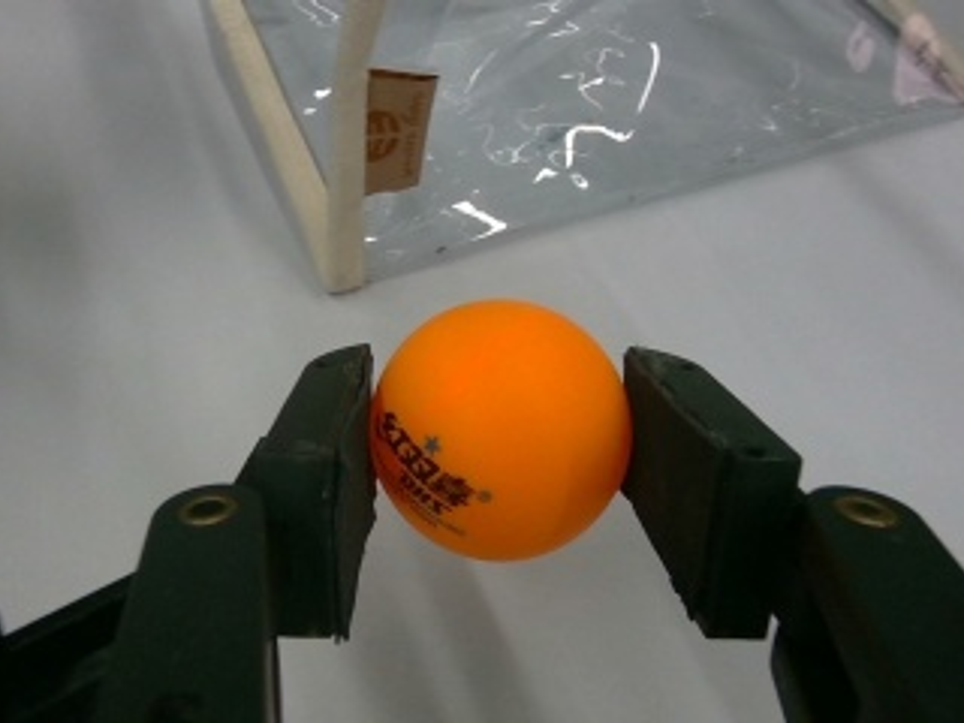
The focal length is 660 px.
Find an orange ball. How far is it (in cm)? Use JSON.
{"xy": [501, 420], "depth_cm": 7.3}
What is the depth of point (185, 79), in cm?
22.1
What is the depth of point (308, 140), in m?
0.208
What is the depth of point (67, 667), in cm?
6.3
